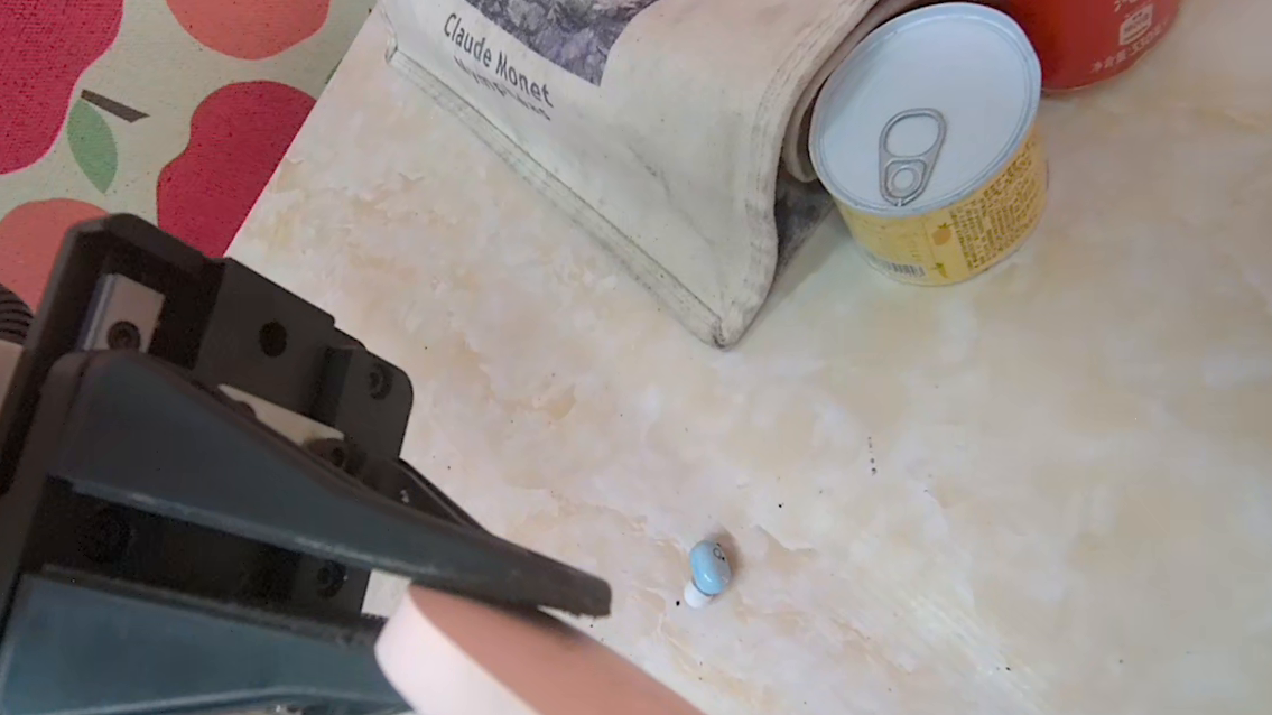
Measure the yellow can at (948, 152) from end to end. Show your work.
Real size ≈ 9.2 cm
Endpoints: (879, 28), (1007, 256)
Size in pixels = √((1007 − 879)² + (256 − 28)²) = 261 px
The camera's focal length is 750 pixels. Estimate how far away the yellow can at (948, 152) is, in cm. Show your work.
Distance = focal length × real size ÷ size in pixels = 750 × 9.2 ÷ 261 = 26.4 cm
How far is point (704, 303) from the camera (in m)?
0.356
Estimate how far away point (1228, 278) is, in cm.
25.5
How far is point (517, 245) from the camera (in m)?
0.442
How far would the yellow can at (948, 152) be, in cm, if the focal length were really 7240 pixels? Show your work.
Distance = focal length × real size ÷ size in pixels = 7240 × 9.2 ÷ 261 = 255.2 cm
